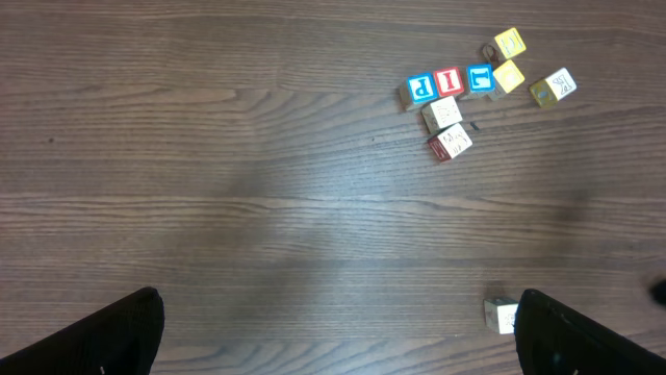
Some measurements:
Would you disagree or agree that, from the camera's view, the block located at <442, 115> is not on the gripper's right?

disagree

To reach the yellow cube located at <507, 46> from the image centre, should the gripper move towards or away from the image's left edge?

away from

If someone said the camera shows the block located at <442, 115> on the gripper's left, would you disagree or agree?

disagree

